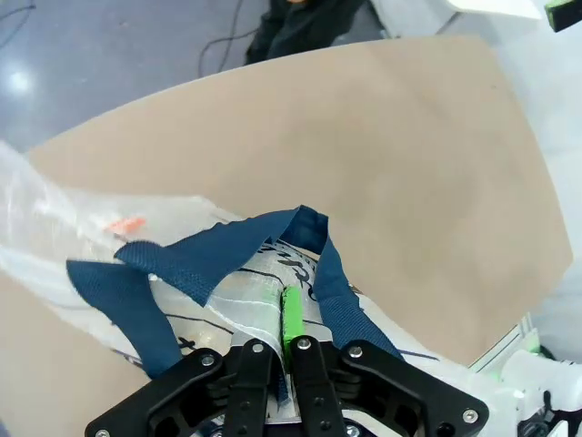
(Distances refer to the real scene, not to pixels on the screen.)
Q: How far is the spot at pixel column 472, row 311 away from the spot at pixel column 493, row 353?
A: 27.7 centimetres.
Q: Checking: how far is the spot at pixel column 236, row 31 from the spot at pixel column 423, row 246?
A: 150.6 centimetres.
Q: Depth comparison between the spot at pixel column 423, row 246 and the spot at pixel column 493, row 353: which is farther?
A: The spot at pixel column 493, row 353.
Q: Could you check if the spot at pixel column 236, row 31 is closer to the camera than 77 centimetres?
A: No.
Q: Could you tell me how far apart the spot at pixel column 145, row 45 and the spot at pixel column 396, row 45 really are?
A: 135.3 centimetres.
